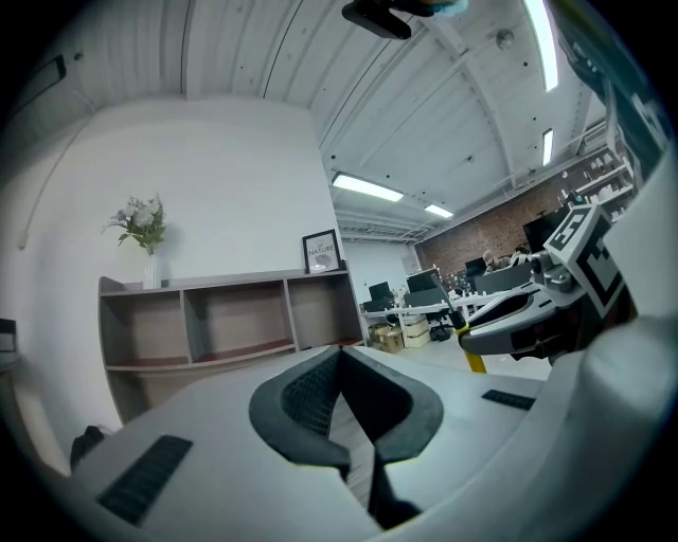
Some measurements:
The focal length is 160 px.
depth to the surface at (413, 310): 2608 millimeters
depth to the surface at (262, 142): 772 millimeters
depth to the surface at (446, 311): 2914 millimeters
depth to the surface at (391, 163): 2113 millimeters
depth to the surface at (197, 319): 429 millimeters
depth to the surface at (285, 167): 804 millimeters
